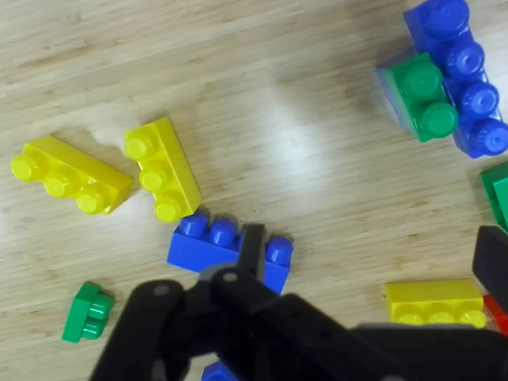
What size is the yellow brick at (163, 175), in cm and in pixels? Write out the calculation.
Actual size ≈ 9.1 cm
Endpoints: (143, 126), (181, 217)
Size in pixels = √((181 - 143)² + (217 - 126)²) = 99 px
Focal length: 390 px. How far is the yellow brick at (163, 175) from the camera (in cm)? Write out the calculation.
Distance from the camera = focal length · actual size / size in pixels = 390 · 9.1 / 99 = 35.8 cm
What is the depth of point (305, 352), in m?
0.080
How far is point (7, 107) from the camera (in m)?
0.384
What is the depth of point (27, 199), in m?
0.420
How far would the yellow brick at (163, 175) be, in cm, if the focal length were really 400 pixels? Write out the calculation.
Distance from the camera = focal length · actual size / size in pixels = 400 · 9.1 / 99 = 36.8 cm
